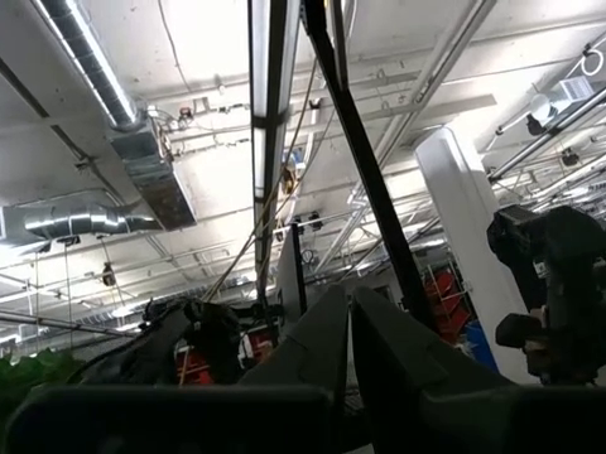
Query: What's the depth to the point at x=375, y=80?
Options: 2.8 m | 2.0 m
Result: 2.8 m
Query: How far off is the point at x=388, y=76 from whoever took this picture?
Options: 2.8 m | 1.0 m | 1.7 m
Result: 2.8 m
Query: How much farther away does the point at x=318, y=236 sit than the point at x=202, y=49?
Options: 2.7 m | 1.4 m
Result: 2.7 m
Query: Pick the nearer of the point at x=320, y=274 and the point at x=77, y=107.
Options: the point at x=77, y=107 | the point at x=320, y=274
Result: the point at x=77, y=107
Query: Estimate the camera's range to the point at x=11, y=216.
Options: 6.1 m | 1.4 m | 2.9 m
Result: 2.9 m
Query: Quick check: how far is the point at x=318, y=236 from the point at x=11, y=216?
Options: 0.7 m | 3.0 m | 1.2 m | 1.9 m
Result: 3.0 m
